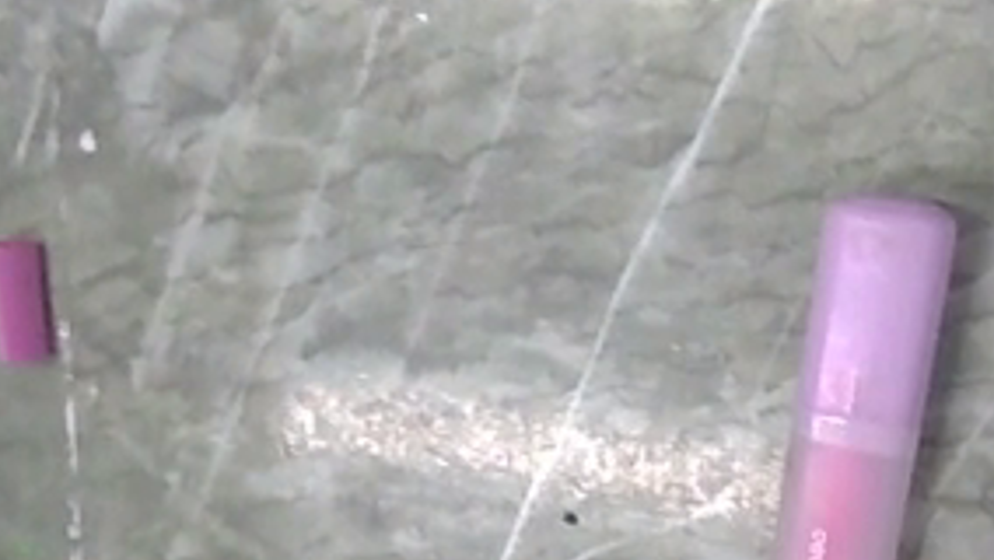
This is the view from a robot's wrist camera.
Query: If you swept your gaze across the photo from one side edge to the other, which edge, right or left, should you start from to reach the magenta cap located at (15, 267) as late as possible?
Result: right
Query: If objects are stored in an array ordered by image column, with index 0 at the left, which gets the last index: the magenta cap located at (15, 267) or the purple cap located at (887, 250)?
Result: the purple cap
